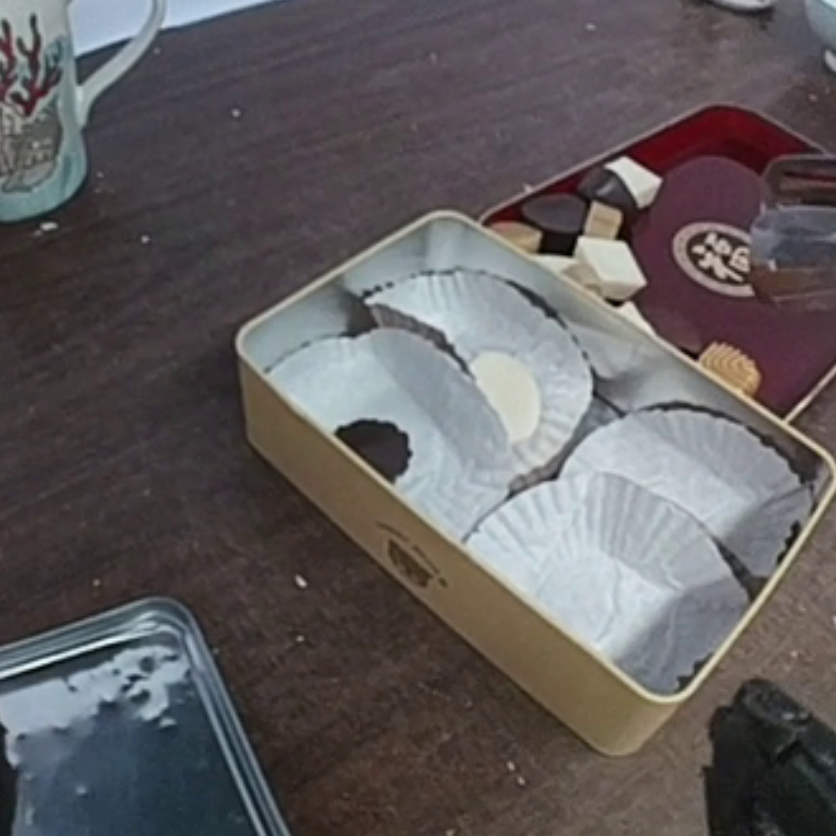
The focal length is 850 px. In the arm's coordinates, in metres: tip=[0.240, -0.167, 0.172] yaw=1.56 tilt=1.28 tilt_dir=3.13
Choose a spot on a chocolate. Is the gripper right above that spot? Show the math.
Chocolate: pixel (558, 216)
Going straight down, the gripper lands: below the picture
Offset right in the picture ≈ 0.094 m
Offset up in the picture ≈ 0.289 m
Picture right, in the arm's axes = (cos(yaw), sin(yaw)) = (cos(1.56), sin(1.56)) = (0.011, 1.000)
Picture up, in the arm's axes = (-sin(yaw), cos(yaw)) = (-1.000, 0.011)
Move = offset right × picture right + offset up × picture up = 0.094 × (0.011, 1.000) + 0.289 × (-1.000, 0.011) = (-0.288, 0.097) m
Goal = tip + move = (0.240, -0.167) + (-0.288, 0.097) = (-0.048, -0.070) m
Length of the move = √((-0.288)² + 0.097²) = 0.304 m
Lined up (within 0.02 m)? 0.304 ≥ 0.02, so no
